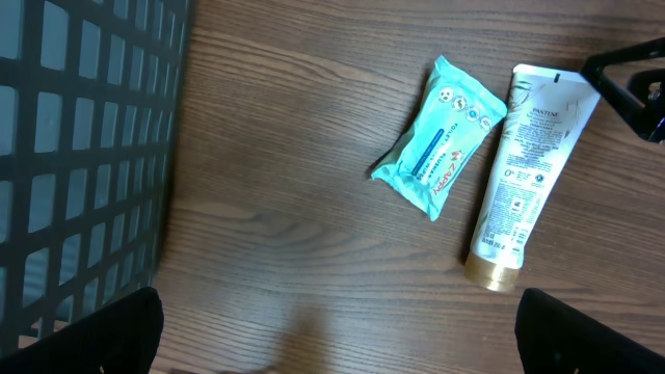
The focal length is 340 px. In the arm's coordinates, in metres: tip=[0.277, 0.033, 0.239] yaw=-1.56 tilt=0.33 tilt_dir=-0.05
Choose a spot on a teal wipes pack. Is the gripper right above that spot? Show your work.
Teal wipes pack: pixel (462, 110)
Where the gripper would land: (328, 190)
Gap right in the picture ~ 0.122 m
Gap up in the picture ~ 0.077 m
Picture right, in the arm's axes = (cos(yaw), sin(yaw)) = (cos(-1.56), sin(-1.56)) = (0.011, -1.000)
Picture up, in the arm's axes = (-sin(yaw), cos(yaw)) = (1.000, 0.011)
Move = gap right * picture right + gap up * picture up = 0.122 * (0.011, -1.000) + 0.077 * (1.000, 0.011) = (0.078, -0.121) m
New position = tip + move = (0.277, 0.033) + (0.078, -0.121) = (0.355, -0.088) m
Distance to move = sqrt(0.078**2 + (-0.121)**2) = 0.144 m
Lined up (within 0.02 m)? 0.144 >= 0.02, so no
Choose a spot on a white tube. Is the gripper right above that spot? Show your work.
White tube: pixel (555, 98)
Where the gripper would land: (328, 190)
Gap right in the picture ~ 0.212 m
Gap up in the picture ~ 0.091 m
Picture right, in the arm's axes = (cos(yaw), sin(yaw)) = (cos(-1.56), sin(-1.56)) = (0.011, -1.000)
Picture up, in the arm's axes = (-sin(yaw), cos(yaw)) = (1.000, 0.011)
Move = gap right * picture right + gap up * picture up = 0.212 * (0.011, -1.000) + 0.091 * (1.000, 0.011) = (0.093, -0.211) m
New position = tip + move = (0.277, 0.033) + (0.093, -0.211) = (0.370, -0.178) m
Distance to move = sqrt(0.093**2 + (-0.211)**2) = 0.231 m
Lined up (within 0.02 m)? 0.231 >= 0.02, so no
